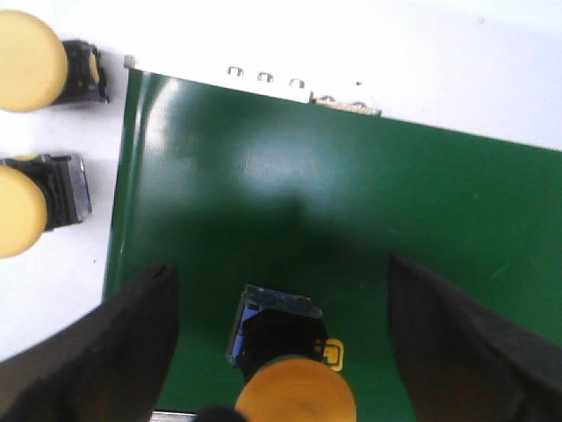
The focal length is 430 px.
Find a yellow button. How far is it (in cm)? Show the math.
Position in the image: (22, 200)
Opposite edges: (23, 174), (23, 251)
Apparent size = 251 - 174 = 77 px
True size ≈ 3.2 cm
Depth = focal length * true size / apparent size = 430 * 3.2 / 77 = 17.9 cm
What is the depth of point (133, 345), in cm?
8.7
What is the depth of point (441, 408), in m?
0.090
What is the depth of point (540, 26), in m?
0.271
